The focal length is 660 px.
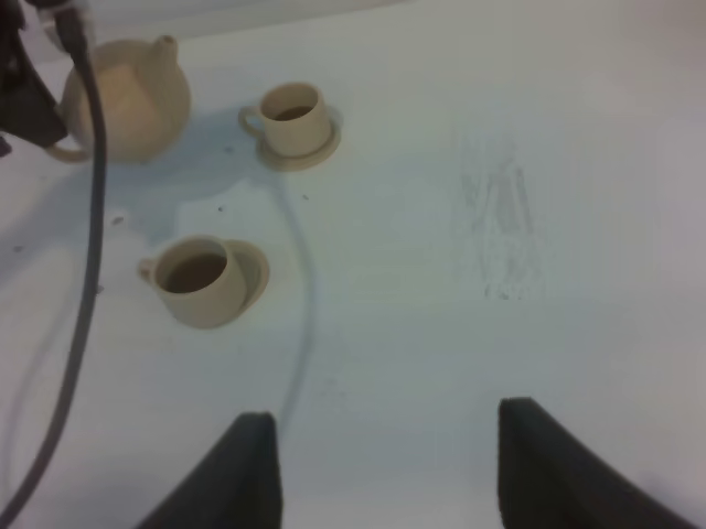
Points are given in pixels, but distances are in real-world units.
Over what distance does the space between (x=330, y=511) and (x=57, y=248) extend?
0.306 meters

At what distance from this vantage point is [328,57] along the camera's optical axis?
2.038ft

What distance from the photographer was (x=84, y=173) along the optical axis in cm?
56.8

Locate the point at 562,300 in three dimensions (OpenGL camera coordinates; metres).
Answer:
(0.127, -0.019, -0.402)

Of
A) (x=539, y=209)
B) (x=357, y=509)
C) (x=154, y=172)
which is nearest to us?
(x=357, y=509)

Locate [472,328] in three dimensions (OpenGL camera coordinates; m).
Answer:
(0.073, -0.036, -0.399)

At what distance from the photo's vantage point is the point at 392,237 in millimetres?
459

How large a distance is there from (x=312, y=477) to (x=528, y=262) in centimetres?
18.9

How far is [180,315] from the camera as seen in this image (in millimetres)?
432

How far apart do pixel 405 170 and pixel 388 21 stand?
218 millimetres

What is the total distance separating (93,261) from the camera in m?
0.494

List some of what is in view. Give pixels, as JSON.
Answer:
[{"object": "teapot", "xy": [121, 99]}]

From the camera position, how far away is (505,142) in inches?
19.76

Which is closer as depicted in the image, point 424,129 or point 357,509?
point 357,509

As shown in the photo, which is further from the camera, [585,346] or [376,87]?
[376,87]

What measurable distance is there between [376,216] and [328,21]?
28.6cm

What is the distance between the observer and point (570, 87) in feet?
1.740

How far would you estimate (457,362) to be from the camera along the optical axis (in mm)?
386
